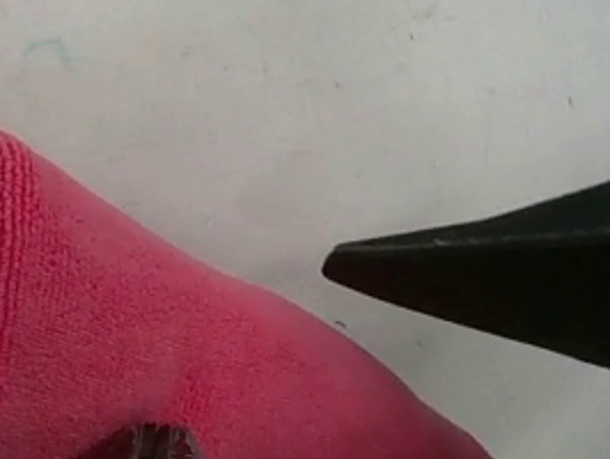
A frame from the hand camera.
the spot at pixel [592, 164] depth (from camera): 418 mm.
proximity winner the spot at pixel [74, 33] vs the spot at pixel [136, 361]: The spot at pixel [136, 361].
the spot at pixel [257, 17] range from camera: 270 mm.
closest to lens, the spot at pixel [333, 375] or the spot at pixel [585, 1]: The spot at pixel [333, 375].
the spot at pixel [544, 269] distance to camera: 188 mm.
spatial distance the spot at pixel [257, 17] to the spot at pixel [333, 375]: 133 mm.
